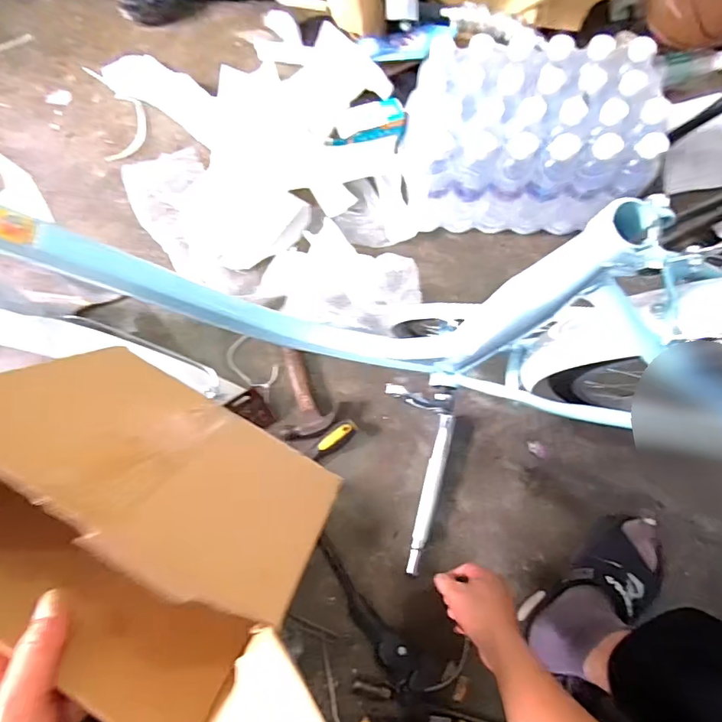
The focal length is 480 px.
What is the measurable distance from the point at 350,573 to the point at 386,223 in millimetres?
592

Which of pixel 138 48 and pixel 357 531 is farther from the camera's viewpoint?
pixel 138 48

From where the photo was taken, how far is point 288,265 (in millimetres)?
790

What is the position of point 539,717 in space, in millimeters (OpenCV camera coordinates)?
(142, 284, 384)

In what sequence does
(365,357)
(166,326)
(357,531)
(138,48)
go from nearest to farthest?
1. (365,357)
2. (357,531)
3. (166,326)
4. (138,48)

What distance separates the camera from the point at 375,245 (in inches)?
34.98

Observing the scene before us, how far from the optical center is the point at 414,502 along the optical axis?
2.456 feet

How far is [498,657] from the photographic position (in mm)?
464

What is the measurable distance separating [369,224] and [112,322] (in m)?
0.490

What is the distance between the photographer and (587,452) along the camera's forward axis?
2.544 feet

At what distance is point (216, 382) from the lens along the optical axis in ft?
2.450

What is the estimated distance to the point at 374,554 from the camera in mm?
726

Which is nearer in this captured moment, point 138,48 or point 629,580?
point 629,580

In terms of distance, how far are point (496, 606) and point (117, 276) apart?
1.700ft

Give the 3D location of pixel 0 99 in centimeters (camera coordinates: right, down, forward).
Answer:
(-74.0, -53.7, 99.1)

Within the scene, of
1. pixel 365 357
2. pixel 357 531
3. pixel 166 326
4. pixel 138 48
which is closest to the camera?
pixel 365 357

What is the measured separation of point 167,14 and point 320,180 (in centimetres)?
57.2

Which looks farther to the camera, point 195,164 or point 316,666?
point 195,164

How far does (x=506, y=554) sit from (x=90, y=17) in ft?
4.449

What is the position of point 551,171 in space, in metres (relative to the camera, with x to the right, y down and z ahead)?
(0.295, -0.293, 0.748)

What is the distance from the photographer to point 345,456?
76.7cm

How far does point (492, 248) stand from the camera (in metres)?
0.893

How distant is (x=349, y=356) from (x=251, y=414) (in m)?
0.224
